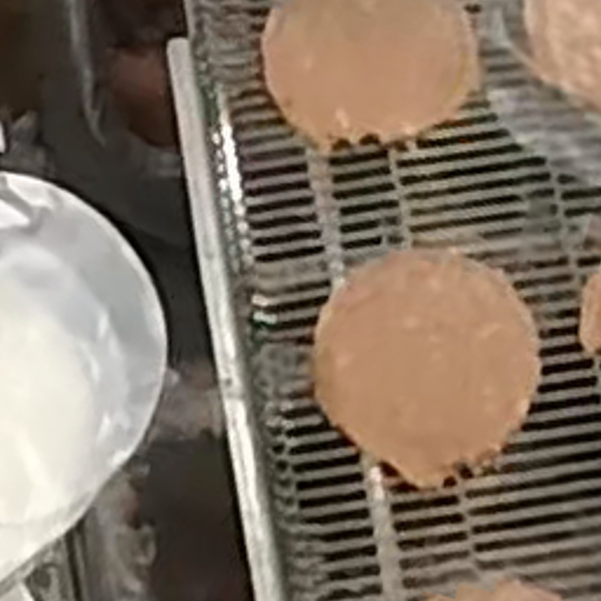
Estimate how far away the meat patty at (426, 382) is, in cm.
62.3
